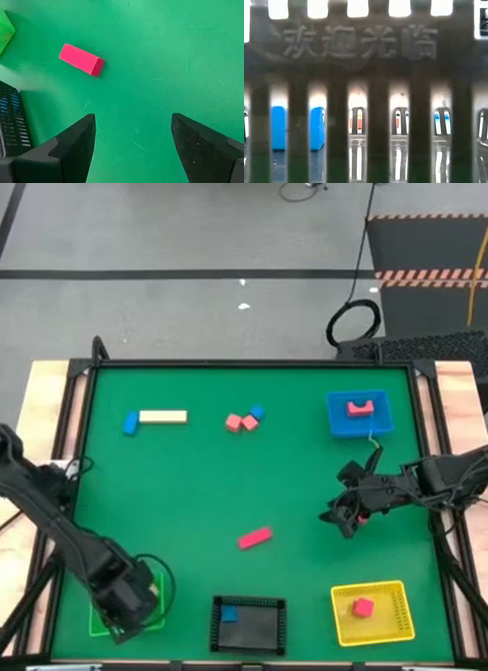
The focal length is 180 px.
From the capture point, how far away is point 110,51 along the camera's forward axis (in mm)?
241

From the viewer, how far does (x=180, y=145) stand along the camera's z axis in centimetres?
9.3

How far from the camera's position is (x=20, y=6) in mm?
410

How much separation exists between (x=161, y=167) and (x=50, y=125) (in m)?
0.179

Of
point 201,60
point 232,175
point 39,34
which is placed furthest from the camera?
point 39,34

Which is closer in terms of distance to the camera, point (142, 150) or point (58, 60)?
point (142, 150)

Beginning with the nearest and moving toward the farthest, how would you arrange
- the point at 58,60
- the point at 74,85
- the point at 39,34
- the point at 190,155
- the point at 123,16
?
the point at 190,155 < the point at 123,16 < the point at 74,85 < the point at 58,60 < the point at 39,34

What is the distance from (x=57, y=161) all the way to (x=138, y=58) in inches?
6.94

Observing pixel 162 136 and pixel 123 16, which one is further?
pixel 123 16

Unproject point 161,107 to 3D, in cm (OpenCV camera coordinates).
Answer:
(4.0, 1.7, 19.1)

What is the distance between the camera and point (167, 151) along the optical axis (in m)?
0.179

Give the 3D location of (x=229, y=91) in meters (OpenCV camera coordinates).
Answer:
(0.094, 0.000, 0.161)

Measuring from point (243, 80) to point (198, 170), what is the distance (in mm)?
115

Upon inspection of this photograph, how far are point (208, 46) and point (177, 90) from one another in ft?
0.169

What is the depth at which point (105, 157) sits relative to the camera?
21.5 cm

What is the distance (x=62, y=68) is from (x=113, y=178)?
7.09 inches

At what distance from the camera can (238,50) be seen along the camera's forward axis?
163 mm

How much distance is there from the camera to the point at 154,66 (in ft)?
0.668

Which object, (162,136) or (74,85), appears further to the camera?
(74,85)

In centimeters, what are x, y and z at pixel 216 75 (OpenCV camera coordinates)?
(8.6, -1.5, 16.9)

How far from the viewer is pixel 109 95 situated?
0.752 feet

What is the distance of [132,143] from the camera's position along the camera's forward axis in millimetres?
201
